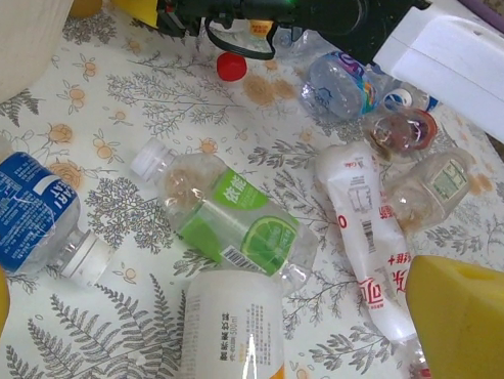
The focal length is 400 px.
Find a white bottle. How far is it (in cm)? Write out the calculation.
Location: (232, 317)
Edge pixels: (184, 324), (281, 324)
Span in pixels = 281 - 184 = 97 px
True span ≈ 6.4 cm
Distance = focal length × true span / span in pixels = 400 × 6.4 / 97 = 26.4 cm
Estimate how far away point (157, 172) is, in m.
0.311
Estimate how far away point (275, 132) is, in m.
0.447
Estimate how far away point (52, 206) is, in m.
0.233
